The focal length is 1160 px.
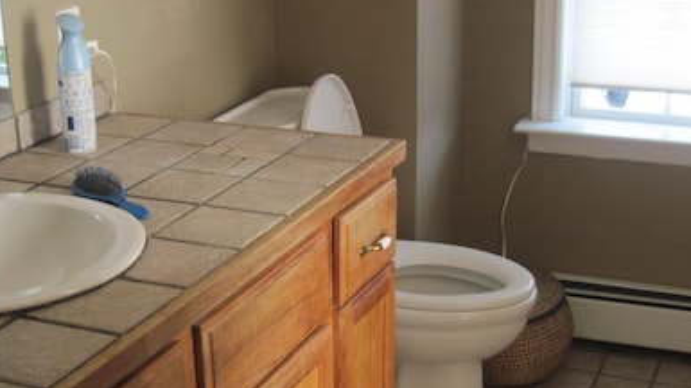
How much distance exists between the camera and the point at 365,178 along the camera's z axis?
1.93m

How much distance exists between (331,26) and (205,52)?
0.42 m

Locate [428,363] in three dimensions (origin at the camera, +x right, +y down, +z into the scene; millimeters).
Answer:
(190, 391, 2675)

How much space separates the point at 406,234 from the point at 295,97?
1.50 ft

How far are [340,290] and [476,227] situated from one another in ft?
4.88

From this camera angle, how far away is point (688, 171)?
3066mm

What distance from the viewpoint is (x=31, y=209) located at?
5.61 feet

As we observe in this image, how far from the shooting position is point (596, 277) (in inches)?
128

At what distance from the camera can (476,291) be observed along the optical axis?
2.81 m

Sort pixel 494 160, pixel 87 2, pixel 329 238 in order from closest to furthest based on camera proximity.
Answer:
pixel 329 238
pixel 87 2
pixel 494 160

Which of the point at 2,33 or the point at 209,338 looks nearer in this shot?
the point at 209,338

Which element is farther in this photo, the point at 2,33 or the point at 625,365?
the point at 625,365

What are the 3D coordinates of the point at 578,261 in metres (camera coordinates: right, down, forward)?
(0.66, 0.19, 3.27)

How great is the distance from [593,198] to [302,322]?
5.28 ft

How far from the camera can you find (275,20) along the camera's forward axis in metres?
2.94

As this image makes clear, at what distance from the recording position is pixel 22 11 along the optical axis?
1992 millimetres

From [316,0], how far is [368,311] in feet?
3.61

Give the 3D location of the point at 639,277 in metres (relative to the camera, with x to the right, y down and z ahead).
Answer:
(0.81, 0.23, 3.21)

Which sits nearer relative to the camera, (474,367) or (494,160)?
(474,367)

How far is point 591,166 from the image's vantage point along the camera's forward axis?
10.4 feet

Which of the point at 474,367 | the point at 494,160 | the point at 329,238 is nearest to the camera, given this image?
the point at 329,238

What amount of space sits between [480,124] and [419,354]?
2.77 feet

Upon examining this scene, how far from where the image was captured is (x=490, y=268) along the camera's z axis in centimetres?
279
